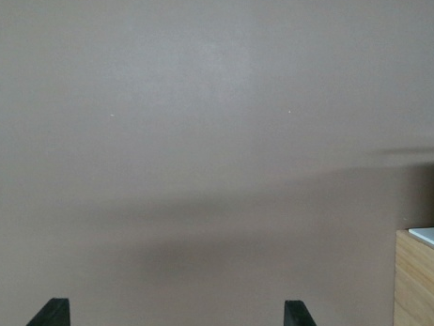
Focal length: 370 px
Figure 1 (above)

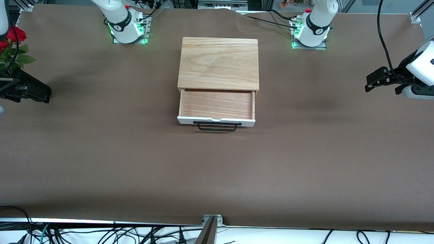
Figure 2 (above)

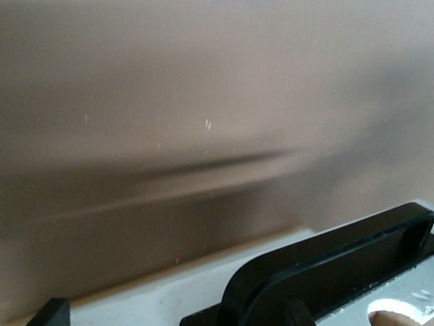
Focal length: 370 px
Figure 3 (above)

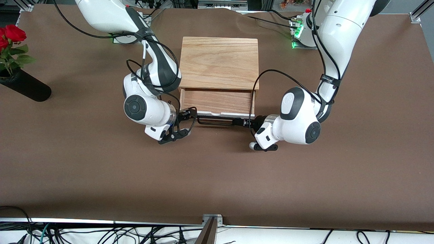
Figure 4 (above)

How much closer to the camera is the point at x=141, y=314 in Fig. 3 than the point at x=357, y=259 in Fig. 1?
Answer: 15.8 in
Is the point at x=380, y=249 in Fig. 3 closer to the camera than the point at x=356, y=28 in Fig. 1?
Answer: yes
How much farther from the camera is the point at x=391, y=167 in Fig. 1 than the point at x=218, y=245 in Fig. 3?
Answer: 8.5 in
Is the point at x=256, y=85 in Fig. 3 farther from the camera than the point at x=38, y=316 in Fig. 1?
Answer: yes
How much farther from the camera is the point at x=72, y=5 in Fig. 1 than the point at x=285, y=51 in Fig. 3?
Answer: 8.5 in
